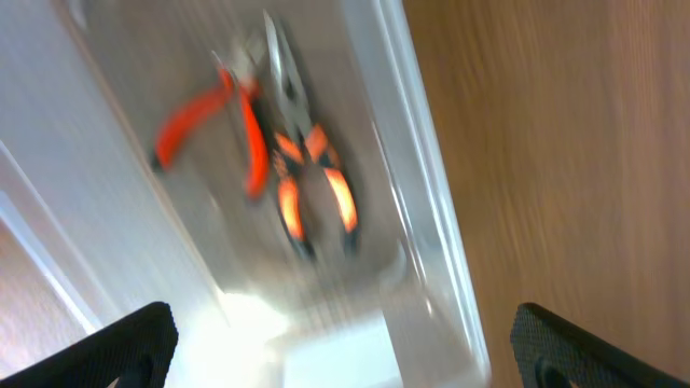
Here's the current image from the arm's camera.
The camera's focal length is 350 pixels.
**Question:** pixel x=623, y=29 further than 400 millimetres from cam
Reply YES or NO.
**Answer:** NO.

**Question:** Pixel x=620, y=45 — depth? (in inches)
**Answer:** Looks like 9.6 inches.

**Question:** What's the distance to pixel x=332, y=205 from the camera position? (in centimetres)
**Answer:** Somewhere near 26.6 centimetres.

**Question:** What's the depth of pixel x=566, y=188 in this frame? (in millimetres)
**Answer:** That's 277 millimetres.

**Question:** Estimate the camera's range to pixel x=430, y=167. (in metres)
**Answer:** Somewhere near 0.262 metres.

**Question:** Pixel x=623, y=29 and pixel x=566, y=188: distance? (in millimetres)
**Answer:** Looks like 117 millimetres.

